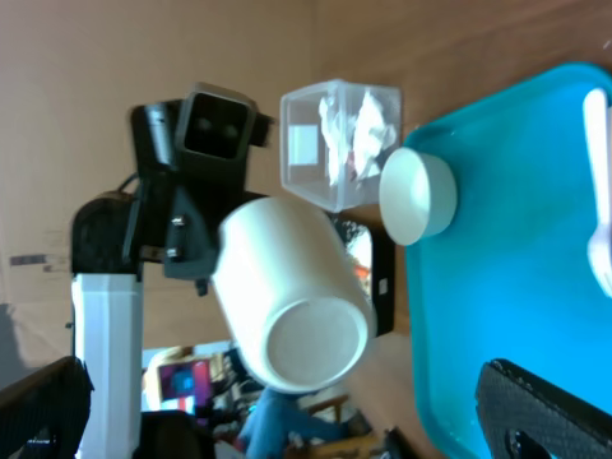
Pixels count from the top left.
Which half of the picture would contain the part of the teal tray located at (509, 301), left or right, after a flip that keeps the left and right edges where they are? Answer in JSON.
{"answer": "right"}
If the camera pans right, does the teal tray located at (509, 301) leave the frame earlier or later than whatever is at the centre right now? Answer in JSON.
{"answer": "later"}
